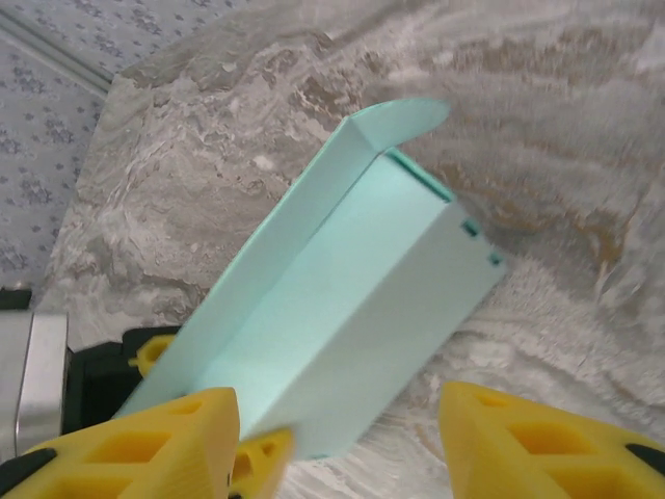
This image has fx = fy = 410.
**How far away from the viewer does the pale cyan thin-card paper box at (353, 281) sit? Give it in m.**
approximately 0.156m

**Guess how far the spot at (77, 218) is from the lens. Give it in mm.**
approximately 612mm

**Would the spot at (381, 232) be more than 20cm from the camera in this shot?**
no

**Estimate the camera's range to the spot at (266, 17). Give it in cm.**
approximately 48.5cm

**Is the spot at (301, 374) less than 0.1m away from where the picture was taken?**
no

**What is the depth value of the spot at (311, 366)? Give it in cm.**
approximately 16.2cm

